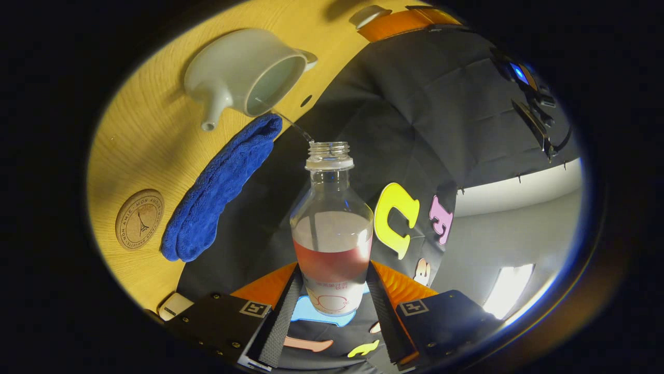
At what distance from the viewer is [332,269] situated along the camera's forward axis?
0.101 metres

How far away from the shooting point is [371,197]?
65.9 centimetres

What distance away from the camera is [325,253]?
0.317ft

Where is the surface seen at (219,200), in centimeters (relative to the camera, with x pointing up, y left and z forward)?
(-1.8, 20.5, 24.5)

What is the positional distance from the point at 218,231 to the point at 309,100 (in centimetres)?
54.0

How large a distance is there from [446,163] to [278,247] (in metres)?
1.102

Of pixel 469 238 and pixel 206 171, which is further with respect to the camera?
pixel 469 238

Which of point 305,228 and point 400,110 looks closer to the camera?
point 305,228

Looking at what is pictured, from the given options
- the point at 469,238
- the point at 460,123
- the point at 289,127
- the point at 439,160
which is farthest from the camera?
the point at 469,238

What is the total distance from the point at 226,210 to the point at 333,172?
1.434 feet

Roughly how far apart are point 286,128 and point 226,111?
1.382 ft

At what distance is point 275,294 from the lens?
8.4 centimetres

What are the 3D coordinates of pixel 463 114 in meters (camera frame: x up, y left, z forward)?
(0.502, -0.744, 0.628)

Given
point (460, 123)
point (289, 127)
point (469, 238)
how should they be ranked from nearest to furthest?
point (289, 127) → point (460, 123) → point (469, 238)

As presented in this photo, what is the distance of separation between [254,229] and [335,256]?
0.411m

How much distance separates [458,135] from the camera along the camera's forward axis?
27.07 inches

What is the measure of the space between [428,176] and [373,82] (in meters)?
0.636

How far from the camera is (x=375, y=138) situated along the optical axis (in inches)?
25.27

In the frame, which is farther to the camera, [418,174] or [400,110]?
[418,174]

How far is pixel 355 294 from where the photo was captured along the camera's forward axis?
0.119 meters

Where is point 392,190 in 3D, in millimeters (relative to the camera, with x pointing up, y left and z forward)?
(2, -257, 696)

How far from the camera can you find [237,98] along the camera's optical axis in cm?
6.5

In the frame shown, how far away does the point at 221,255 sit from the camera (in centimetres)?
35.9
